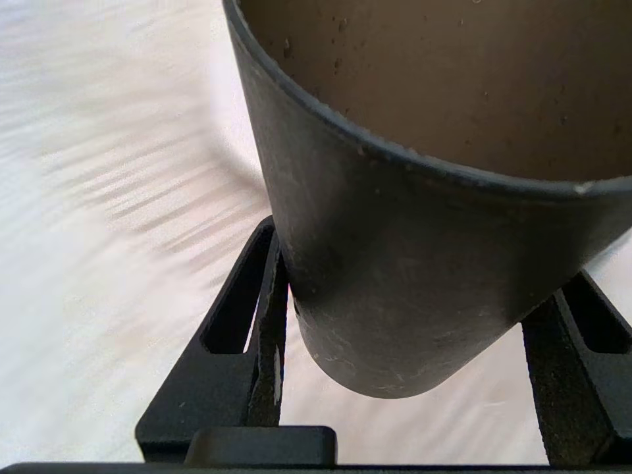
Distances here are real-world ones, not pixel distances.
The estimated distance from the point at (320, 273) to the point at (210, 124) is 29.4cm.
From where the picture was taken, the point at (473, 377) is about 22.9cm away.
From the viewpoint of this photo, the point at (122, 304) is 24.5cm away.
From where the picture was taken, the point at (131, 99) is about 38.1cm away.
The point at (55, 168) appears at a camera distance of 31.5cm.
